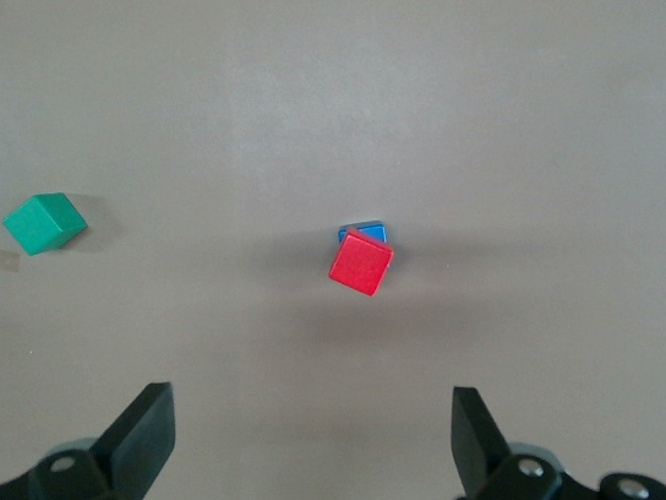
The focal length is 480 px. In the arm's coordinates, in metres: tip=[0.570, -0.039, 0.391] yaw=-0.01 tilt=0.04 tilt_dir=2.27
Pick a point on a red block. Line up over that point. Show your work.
Red block: at (362, 259)
Going straight down, the gripper lands at: (341, 258)
Gap right in the picture ≈ 0.021 m
Gap up in the picture ≈ -0.001 m
Picture right, in the arm's axes = (cos(yaw), sin(yaw)) = (cos(-0.01), sin(-0.01)) = (1.000, -0.010)
Picture up, in the arm's axes = (-sin(yaw), cos(yaw)) = (0.010, 1.000)
Move = gap right × picture right + gap up × picture up = 0.021 × (1.000, -0.010) + (-0.001) × (0.010, 1.000) = (0.021, -0.001) m
New position = tip + move = (0.570, -0.039) + (0.021, -0.001) = (0.591, -0.040) m
Length of the move = √(0.021² + (-0.001)²) = 0.021 m
Lined up before moving (within 0.02 m)? 0.021 ≥ 0.02, so no
